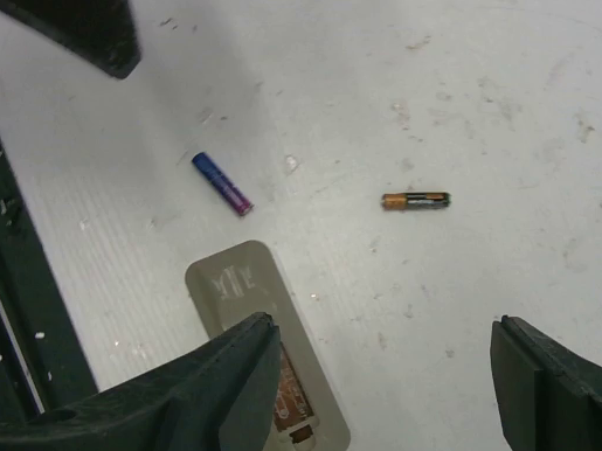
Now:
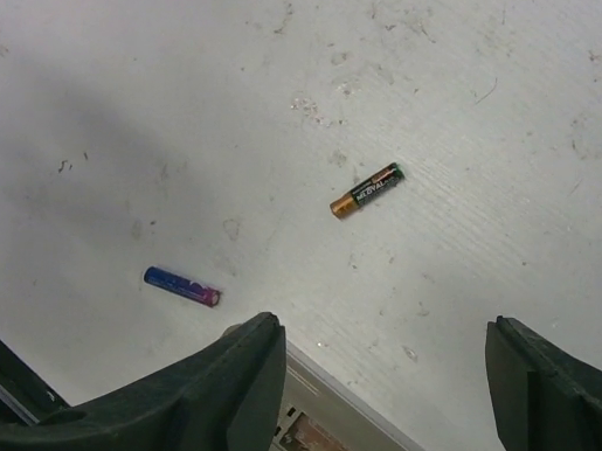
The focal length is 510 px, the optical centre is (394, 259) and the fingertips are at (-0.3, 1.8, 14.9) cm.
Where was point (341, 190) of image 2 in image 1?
[395, 188]
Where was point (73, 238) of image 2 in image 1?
[142, 85]
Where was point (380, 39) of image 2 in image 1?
[478, 103]
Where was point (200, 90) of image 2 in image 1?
[325, 47]
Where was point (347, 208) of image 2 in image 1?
[396, 204]
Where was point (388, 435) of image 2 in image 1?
[335, 395]
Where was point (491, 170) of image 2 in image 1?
[507, 238]
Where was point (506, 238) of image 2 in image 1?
[494, 292]
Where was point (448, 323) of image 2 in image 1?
[422, 331]
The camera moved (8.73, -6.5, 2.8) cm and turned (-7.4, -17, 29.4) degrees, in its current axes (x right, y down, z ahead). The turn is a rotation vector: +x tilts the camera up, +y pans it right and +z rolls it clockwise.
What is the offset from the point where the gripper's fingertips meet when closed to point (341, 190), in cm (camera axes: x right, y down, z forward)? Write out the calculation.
Same point in image 1: (395, 188)
Lens distortion: small
With the camera's turn undone = (395, 188) rotated by (7.4, 17, -29.4) degrees = (491, 88)
Shift in x = 491 - 341 = 150 px
Pixels from centre = 491 - 394 = 97 px
Depth = (focal length × move right - pixels from centre × move ahead) / shift = (510 × 8.73 - 97 × 2.8) / 150 = (4452.3 - 271.6) / 150 = 4180.7 / 150 = 27.9 cm
Right of the camera = (x - centre x) × depth / focal length = (341 - 394) × 27.9 / 510 = -2.9 cm
Down from the camera = (y - centre y) × depth / focal length = (190 - 259) × 27.9 / 510 = -3.8 cm
Offset = (right, down, depth) - fingertips = (-2.9, -3.8, 27.9) - (-0.3, 1.8, 14.9) = (-2.6, -5.6, 13.0) cm
Would the fingertips close on that exact spot? no
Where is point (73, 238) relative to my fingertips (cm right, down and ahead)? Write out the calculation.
Same point in image 1: (142, 85)
Lens distortion: small
With the camera's turn undone = (142, 85) rotated by (7.4, 17, -29.4) degrees = (237, 137)
Shift in x = 237 - 73 = 164 px
Pixels from centre = 237 - 394 = -157 px
Depth = (focal length × move right - pixels from centre × move ahead) / shift = (510 × 8.73 - (-157) × 2.8) / 164 = (4452.3 - (-439.6)) / 164 = 4891.9 / 164 = 29.8 cm
Right of the camera ≈ -19.1 cm
Down from the camera ≈ -1.2 cm
Offset = (right, down, depth) - fingertips = (-19.1, -1.2, 29.8) - (-0.3, 1.8, 14.9) = (-18.8, -3.0, 14.9) cm
Would the fingertips close on that exact spot? no
